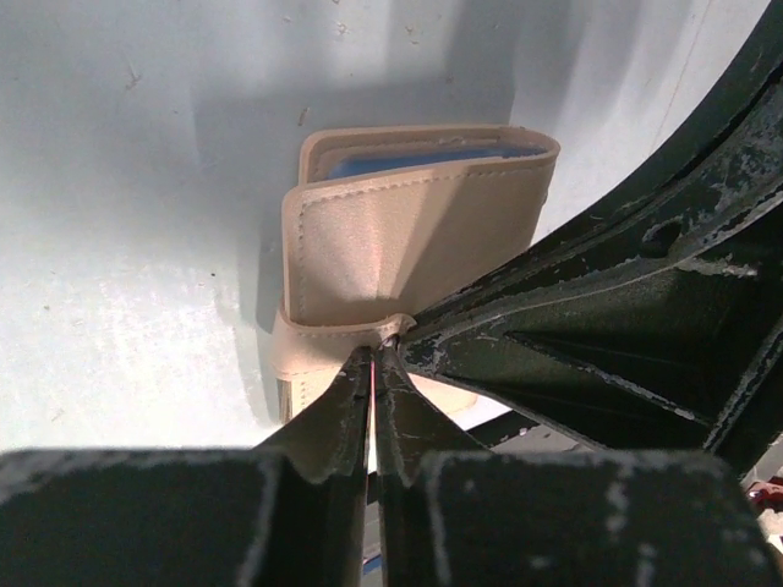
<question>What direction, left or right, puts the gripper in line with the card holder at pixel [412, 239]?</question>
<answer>I'm going with right.</answer>
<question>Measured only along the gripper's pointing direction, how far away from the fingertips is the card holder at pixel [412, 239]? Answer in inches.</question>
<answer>Still 0.7 in.</answer>
